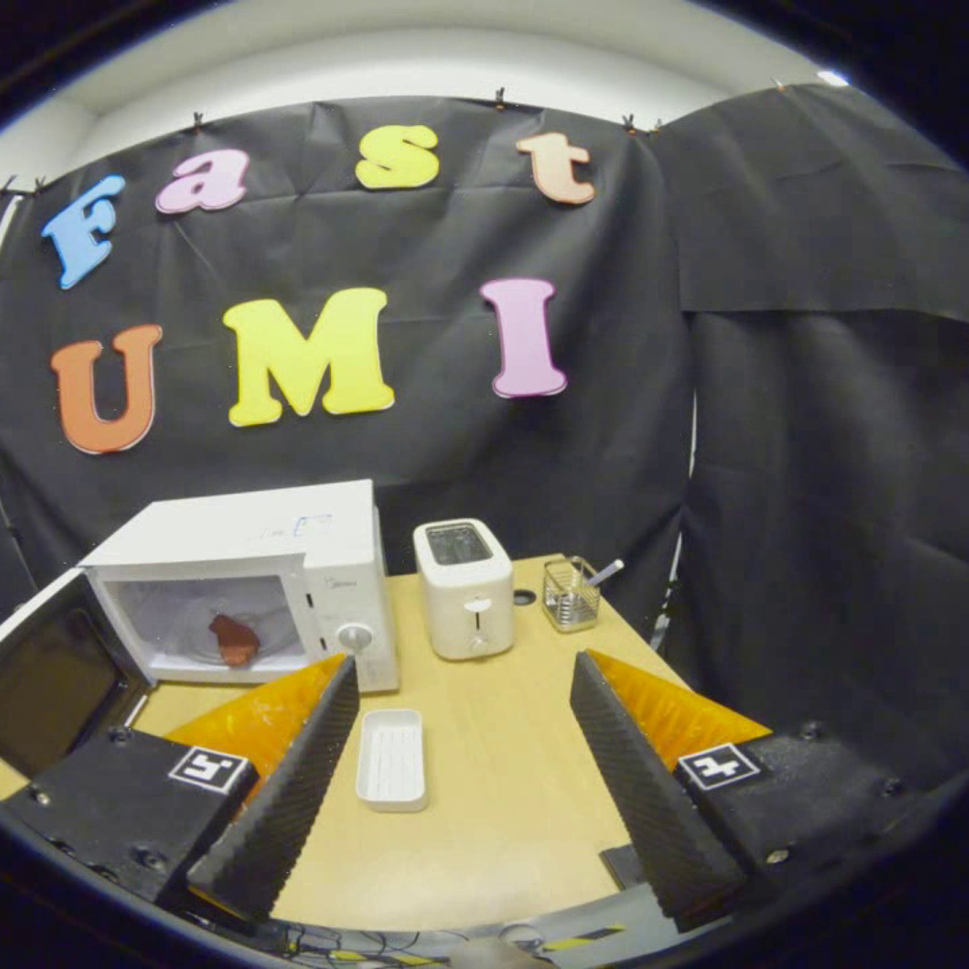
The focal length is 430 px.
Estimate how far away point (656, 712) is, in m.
0.09
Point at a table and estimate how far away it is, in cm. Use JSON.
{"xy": [497, 808], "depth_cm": 34.3}
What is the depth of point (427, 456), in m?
0.93
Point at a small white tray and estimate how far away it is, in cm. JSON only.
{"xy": [393, 758], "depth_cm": 40.6}
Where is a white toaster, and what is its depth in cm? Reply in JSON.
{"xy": [463, 586], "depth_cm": 57.1}
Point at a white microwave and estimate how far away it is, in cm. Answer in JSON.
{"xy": [281, 537], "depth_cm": 50.2}
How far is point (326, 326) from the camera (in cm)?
82.9
